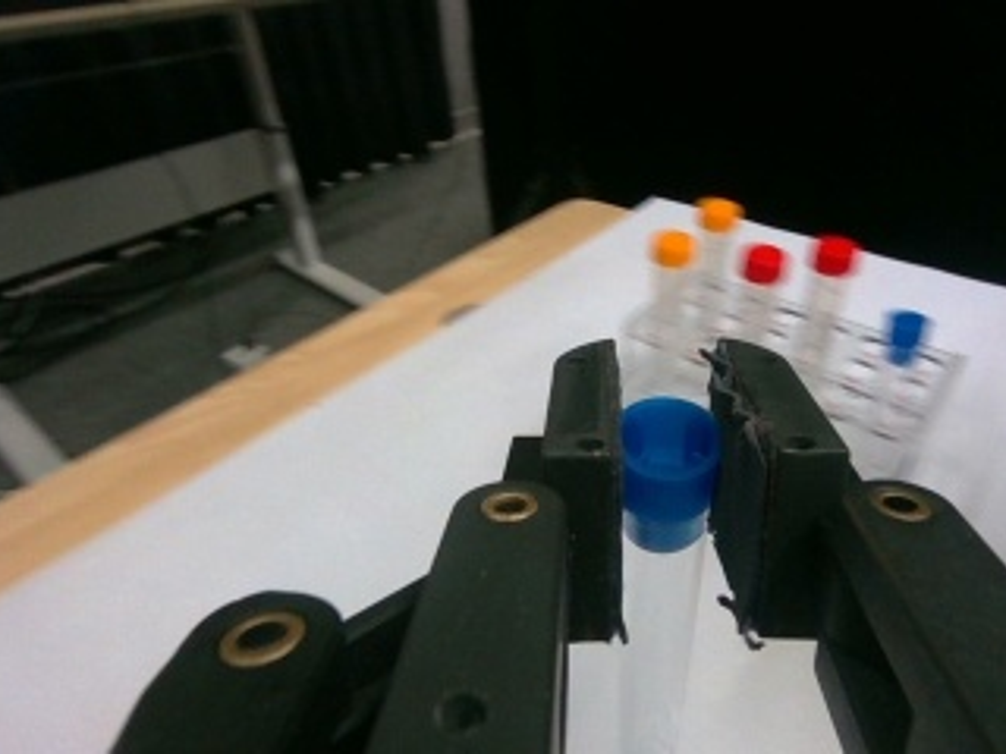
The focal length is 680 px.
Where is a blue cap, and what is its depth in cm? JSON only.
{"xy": [664, 457], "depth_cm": 9.4}
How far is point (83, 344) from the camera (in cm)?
154.7
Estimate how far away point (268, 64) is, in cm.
192.8
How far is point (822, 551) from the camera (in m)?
0.07
